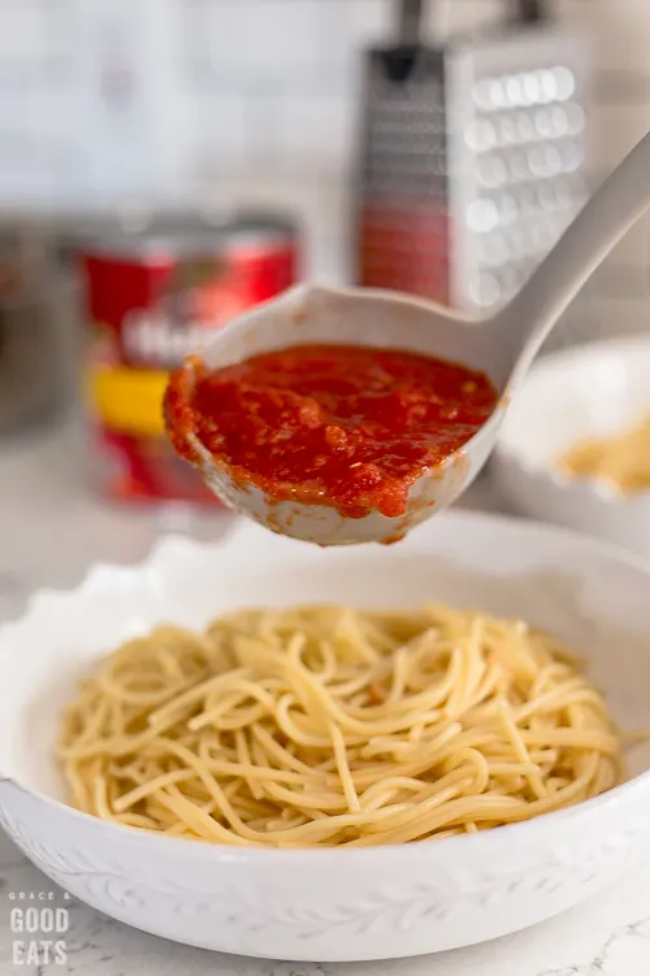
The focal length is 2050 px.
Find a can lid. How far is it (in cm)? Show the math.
Pixel: (187, 237)
Edge pixels: (73, 245), (294, 227)
Size in pixels = √((294 - 73)² + (245 - 227)²) = 222 px
Real size ≈ 9.9 cm
Depth = focal length × real size / size in pixels = 2050 × 9.9 / 222 = 91.4 cm
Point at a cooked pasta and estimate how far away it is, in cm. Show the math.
Pixel: (336, 730)
Edge pixels: (59, 742), (609, 722)
Size in pixels = √((609 - 59)² + (742 - 722)²) = 550 px
Real size ≈ 18.6 cm
Depth = focal length × real size / size in pixels = 2050 × 18.6 / 550 = 69.3 cm
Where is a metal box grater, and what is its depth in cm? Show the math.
Pixel: (471, 163)
Edge pixels: (411, 290), (533, 25)
Size in pixels = √((533 - 411)² + (290 - 25)²) = 292 px
Real size ≈ 13.1 cm
Depth = focal length × real size / size in pixels = 2050 × 13.1 / 292 = 92.0 cm
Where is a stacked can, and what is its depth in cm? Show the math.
Pixel: (161, 331)
Edge pixels: (102, 492), (211, 224)
Size in pixels = √((211 - 102)² + (492 - 224)²) = 289 px
Real size ≈ 12.7 cm
Depth = focal length × real size / size in pixels = 2050 × 12.7 / 289 = 90.1 cm
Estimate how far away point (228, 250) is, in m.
0.888
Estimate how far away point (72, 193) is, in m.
1.136
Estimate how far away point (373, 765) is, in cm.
67.8
